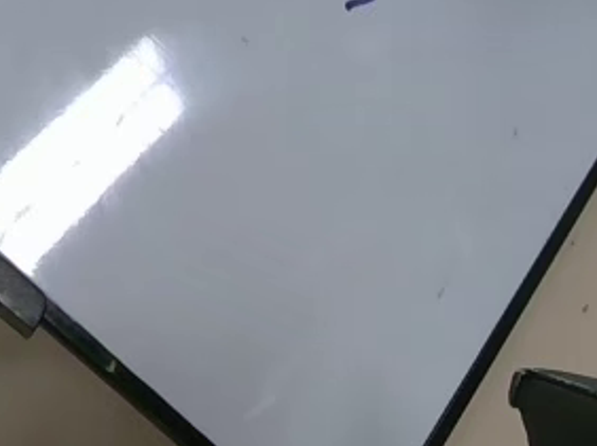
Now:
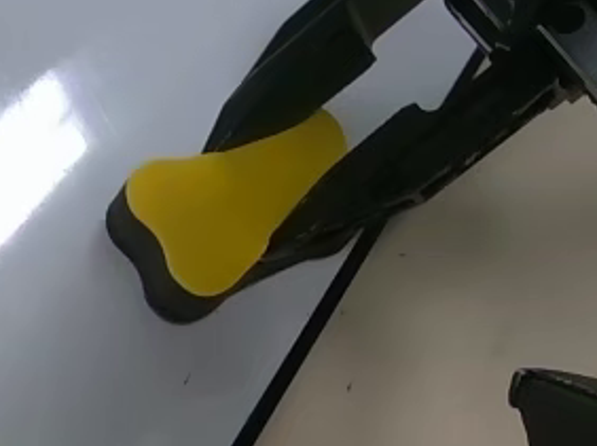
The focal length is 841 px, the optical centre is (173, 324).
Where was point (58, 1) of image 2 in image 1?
out of view
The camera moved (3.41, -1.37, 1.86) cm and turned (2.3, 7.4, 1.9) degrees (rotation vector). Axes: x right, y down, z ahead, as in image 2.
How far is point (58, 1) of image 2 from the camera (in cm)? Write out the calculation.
Match in image 1: out of view, so can't triangulate
Depth by eye ~ 19.8 cm
